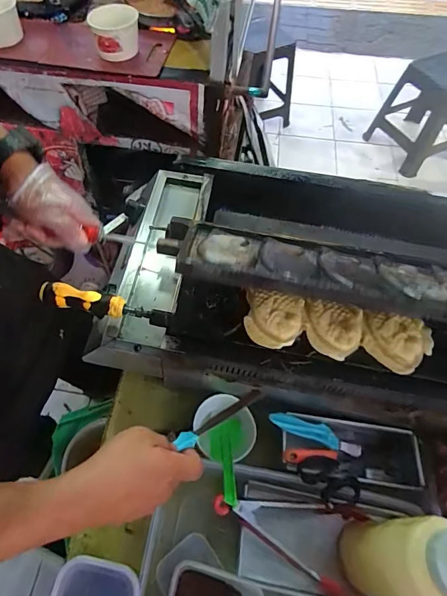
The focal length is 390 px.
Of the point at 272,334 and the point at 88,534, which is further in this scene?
the point at 88,534

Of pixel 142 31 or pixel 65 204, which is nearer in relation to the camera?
pixel 65 204

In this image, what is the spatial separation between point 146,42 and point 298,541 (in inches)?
39.17

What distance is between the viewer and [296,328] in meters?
0.517

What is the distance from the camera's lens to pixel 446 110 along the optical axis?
6.121ft

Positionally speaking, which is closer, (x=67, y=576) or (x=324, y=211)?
(x=67, y=576)

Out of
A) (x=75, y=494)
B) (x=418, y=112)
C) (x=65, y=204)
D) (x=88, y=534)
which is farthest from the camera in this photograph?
(x=418, y=112)

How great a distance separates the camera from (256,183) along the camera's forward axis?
67.7cm

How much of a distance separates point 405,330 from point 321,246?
0.496 ft

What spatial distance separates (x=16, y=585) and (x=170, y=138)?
1.293 metres

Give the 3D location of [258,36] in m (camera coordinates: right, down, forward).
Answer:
(0.162, -1.179, 1.584)

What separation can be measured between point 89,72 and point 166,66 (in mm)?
170

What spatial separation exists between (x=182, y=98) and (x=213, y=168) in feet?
0.774

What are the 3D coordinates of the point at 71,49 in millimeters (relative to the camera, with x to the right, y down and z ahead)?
(-348, -572, 783)

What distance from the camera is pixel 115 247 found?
0.890 meters

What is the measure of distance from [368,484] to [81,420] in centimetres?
52.9

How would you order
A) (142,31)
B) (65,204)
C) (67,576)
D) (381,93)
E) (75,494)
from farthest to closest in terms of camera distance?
(381,93) → (142,31) → (67,576) → (65,204) → (75,494)

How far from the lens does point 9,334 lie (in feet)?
1.986

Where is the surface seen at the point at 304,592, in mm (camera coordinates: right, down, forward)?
(99, 365, 567)

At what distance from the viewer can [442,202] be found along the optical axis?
687 mm

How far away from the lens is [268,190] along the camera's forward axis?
0.683m

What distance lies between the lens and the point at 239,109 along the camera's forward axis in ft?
3.582

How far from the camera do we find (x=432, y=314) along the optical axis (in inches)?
17.63
